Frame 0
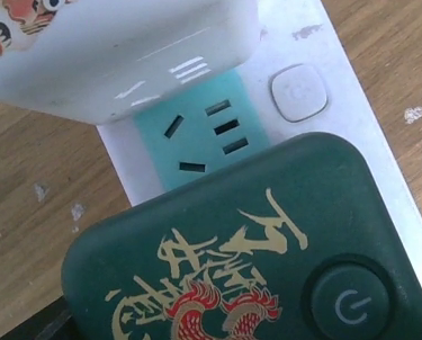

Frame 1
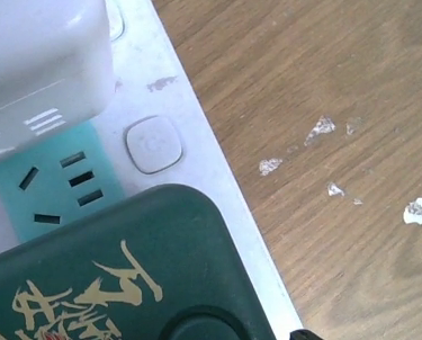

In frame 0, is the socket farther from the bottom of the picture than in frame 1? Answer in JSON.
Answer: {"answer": "yes"}
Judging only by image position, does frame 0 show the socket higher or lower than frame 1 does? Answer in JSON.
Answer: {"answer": "higher"}
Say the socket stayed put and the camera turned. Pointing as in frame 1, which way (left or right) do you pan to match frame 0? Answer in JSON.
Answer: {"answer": "left"}
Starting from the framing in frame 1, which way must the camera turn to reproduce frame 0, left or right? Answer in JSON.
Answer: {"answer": "left"}
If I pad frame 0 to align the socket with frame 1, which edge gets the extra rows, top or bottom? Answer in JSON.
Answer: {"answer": "top"}
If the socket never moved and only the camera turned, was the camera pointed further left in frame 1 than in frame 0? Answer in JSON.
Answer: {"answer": "no"}
